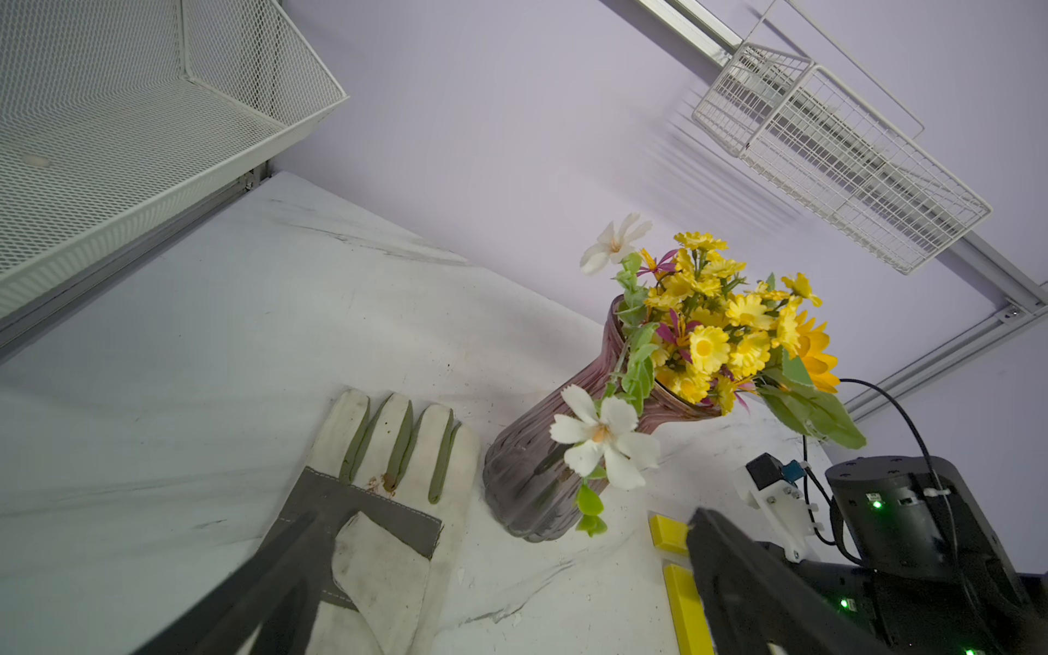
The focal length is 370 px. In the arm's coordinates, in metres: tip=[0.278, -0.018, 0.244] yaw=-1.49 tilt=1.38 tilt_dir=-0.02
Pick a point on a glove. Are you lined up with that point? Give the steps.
Glove: at (397, 511)
Where the gripper would land if lowered straight down: below the image
Offset right in the image ≈ 0.006 m
Offset up in the image ≈ 0.103 m
Image right, in the arm's axes = (cos(yaw), sin(yaw)) = (cos(-1.49), sin(-1.49)) = (0.081, -0.997)
Image up, in the arm's axes = (-sin(yaw), cos(yaw)) = (0.997, 0.081)
Move = offset right × image right + offset up × image up = 0.006 × (0.081, -0.997) + 0.103 × (0.997, 0.081) = (0.103, 0.002) m
New position = tip + move = (0.278, -0.018) + (0.103, 0.002) = (0.381, -0.016) m
Length of the move = √(0.103² + 0.002²) = 0.103 m
Lined up (within 0.02 m)? 0.103 ≥ 0.02, so no
